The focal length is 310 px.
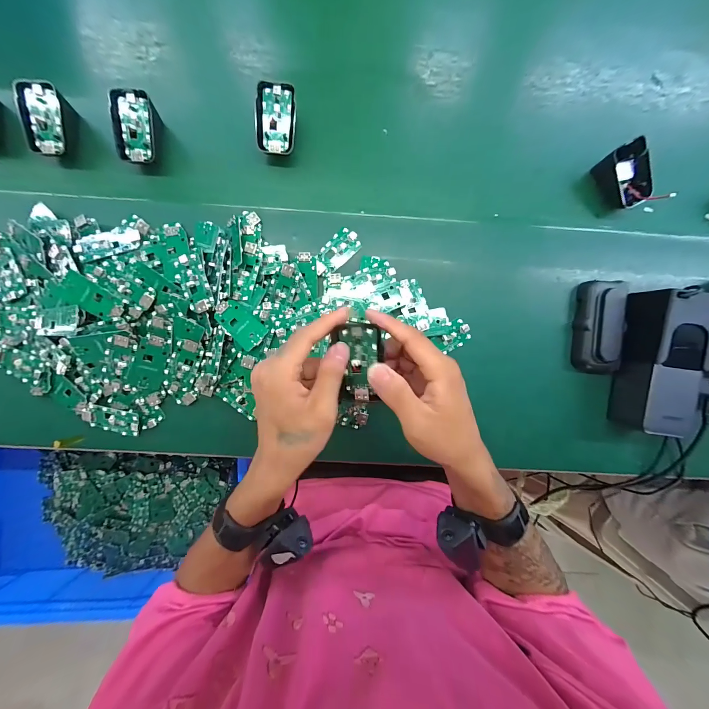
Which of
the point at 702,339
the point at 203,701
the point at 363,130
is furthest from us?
the point at 363,130

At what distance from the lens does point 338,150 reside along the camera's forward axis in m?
0.582

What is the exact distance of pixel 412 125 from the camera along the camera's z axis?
1.860 ft

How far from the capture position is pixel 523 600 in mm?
302

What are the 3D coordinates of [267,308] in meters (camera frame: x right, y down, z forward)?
(-0.097, -0.051, 0.339)

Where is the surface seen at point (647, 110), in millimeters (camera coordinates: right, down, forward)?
(370, -308, 386)

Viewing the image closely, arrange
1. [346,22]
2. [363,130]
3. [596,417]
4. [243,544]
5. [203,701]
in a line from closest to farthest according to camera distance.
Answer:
[203,701] < [243,544] < [596,417] < [346,22] < [363,130]

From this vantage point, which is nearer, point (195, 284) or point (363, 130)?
point (195, 284)

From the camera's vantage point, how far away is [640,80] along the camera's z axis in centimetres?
38.7

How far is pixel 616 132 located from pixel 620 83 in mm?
55

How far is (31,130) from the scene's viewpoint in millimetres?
343

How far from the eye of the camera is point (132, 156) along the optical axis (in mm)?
347

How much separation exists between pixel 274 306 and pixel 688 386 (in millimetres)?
458

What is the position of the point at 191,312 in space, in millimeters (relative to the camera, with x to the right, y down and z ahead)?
(-183, -47, 343)

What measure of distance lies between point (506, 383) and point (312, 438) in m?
0.322

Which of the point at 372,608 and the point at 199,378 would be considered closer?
the point at 372,608

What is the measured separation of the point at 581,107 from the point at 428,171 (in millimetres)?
248

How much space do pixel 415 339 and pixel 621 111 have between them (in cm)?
43.8

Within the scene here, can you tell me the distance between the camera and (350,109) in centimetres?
54.6

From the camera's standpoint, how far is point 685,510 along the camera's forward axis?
0.493m

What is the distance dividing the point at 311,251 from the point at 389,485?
337 millimetres

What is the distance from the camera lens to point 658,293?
0.334m

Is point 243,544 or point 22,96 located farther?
point 22,96
